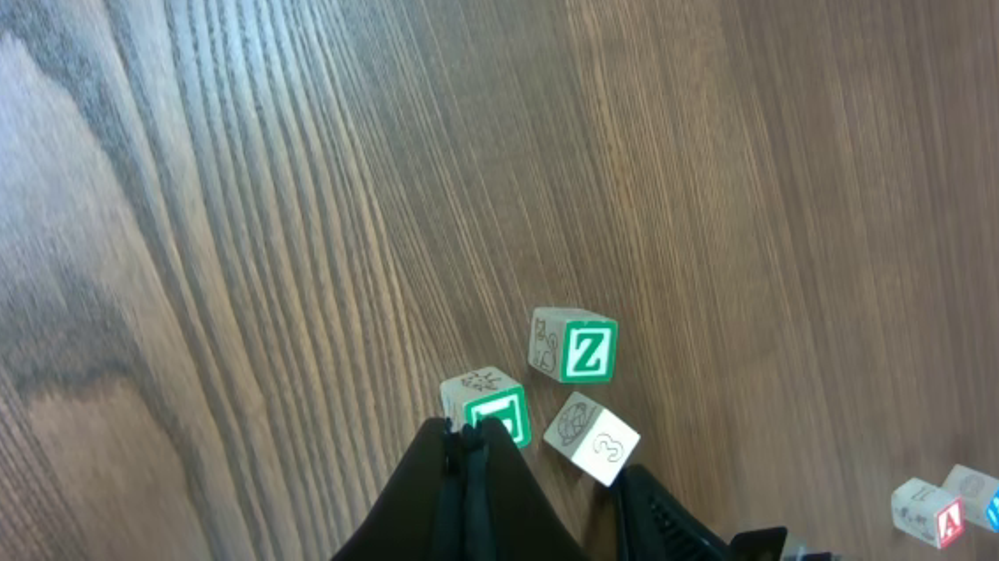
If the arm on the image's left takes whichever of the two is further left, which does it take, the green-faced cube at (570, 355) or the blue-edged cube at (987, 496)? the green-faced cube
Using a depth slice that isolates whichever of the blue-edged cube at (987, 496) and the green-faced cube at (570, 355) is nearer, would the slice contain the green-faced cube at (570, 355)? yes
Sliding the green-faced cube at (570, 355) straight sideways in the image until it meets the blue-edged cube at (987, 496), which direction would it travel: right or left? right
